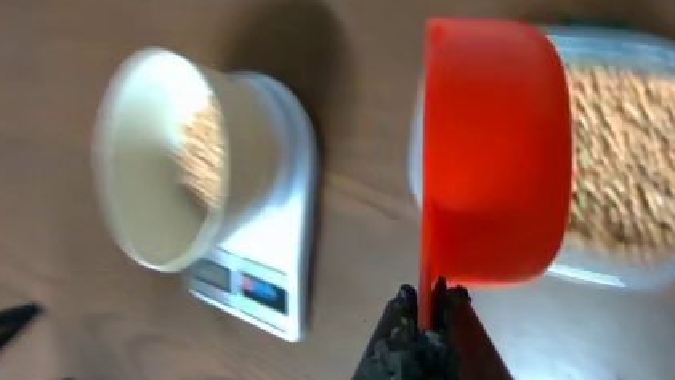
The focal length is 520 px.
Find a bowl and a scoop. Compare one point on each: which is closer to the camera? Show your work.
Bowl: pixel (603, 47), depth ≈ 25.3 cm
Scoop: pixel (497, 103), depth ≈ 9.8 cm
Comparison: 9.8 < 25.3
Closer: scoop
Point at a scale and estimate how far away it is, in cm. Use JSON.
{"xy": [247, 278], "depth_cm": 46.8}
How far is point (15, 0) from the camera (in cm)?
80.8
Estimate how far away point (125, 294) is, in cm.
61.6
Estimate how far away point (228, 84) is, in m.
0.397
